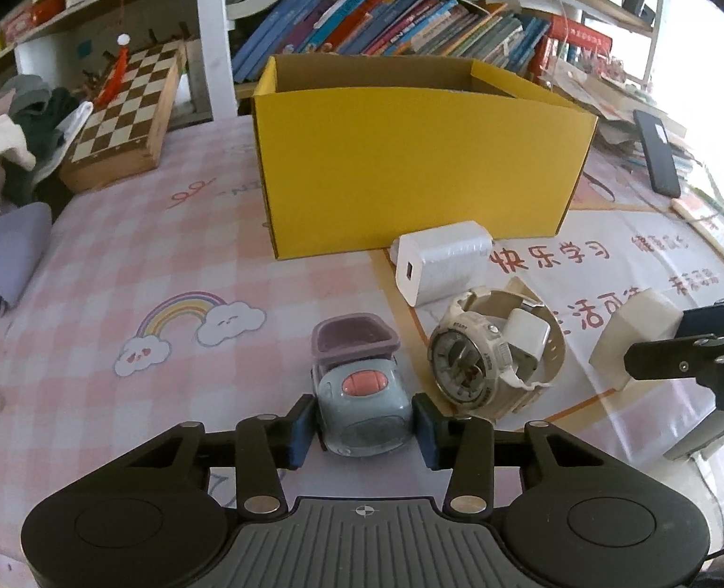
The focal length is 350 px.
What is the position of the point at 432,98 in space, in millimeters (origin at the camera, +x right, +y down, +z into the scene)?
(39, -112, 176)

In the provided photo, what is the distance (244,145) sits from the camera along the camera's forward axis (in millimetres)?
402

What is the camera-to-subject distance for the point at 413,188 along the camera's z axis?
22.0 cm

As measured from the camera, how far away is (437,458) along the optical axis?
0.309 ft

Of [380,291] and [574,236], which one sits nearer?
[380,291]

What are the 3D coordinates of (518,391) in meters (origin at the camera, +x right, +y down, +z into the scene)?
(0.067, 0.041, 0.137)

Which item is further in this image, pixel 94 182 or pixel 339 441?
pixel 94 182

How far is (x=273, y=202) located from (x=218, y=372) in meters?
0.107

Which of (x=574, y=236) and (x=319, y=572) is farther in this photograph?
(x=574, y=236)

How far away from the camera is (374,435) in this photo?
4.89 inches

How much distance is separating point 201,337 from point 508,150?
231 mm

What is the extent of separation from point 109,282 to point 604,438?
36.0 centimetres

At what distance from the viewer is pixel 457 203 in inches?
9.27

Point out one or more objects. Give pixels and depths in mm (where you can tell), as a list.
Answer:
- white charger [440, 260]: 193 mm
- chessboard case [125, 118]: 345 mm
- black phone [657, 151]
- grey-blue toy car [360, 401]: 123 mm
- small white cube [526, 335]: 169 mm
- open yellow box [412, 165]: 208 mm

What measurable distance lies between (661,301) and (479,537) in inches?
7.08

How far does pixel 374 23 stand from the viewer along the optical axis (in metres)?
0.495

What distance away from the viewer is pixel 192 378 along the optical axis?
0.177m

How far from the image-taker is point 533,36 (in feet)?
1.754
